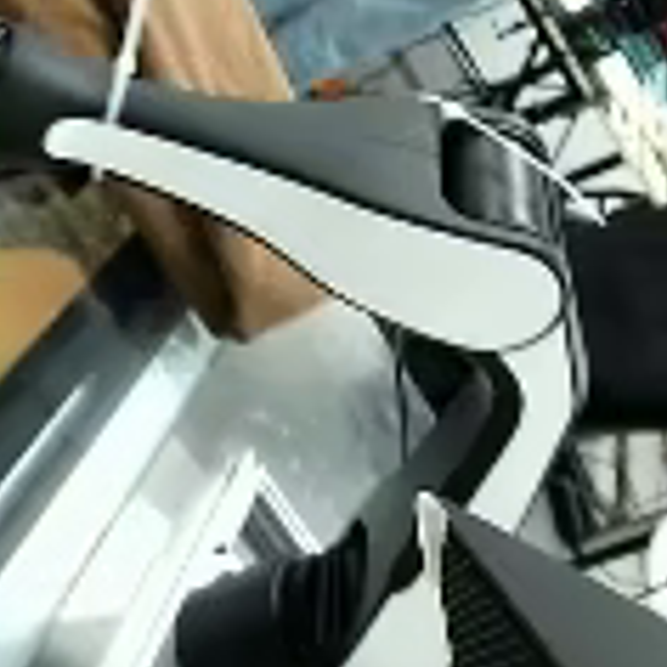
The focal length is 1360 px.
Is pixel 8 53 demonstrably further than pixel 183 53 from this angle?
No

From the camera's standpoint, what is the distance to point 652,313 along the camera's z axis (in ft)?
6.02

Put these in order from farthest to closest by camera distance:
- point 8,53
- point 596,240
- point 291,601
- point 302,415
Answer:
point 596,240 > point 302,415 > point 291,601 > point 8,53

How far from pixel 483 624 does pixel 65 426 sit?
0.70 meters

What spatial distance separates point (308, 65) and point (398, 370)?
124.7 centimetres

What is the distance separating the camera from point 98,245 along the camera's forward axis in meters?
0.91

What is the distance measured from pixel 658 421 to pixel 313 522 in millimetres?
1061

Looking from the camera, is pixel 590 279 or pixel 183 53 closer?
pixel 183 53

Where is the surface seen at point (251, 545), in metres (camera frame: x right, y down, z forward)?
(-0.053, 0.138, 0.882)

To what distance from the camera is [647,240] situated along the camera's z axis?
176.8 cm

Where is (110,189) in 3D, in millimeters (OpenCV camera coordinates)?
(-153, -99, 924)

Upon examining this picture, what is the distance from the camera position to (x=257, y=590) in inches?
29.31

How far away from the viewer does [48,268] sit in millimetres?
847

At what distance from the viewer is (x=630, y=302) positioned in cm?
183.2

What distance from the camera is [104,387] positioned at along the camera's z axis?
84.5cm

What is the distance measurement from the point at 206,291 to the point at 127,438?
155mm

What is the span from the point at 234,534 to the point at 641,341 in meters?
1.11

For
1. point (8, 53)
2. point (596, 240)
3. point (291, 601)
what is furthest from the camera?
point (596, 240)

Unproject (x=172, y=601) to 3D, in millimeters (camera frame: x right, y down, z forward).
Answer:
(-92, 155, 775)

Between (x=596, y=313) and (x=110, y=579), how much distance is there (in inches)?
47.49

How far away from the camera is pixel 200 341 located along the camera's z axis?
963 mm

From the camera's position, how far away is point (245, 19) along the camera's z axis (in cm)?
98.0

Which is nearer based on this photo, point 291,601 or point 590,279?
point 291,601
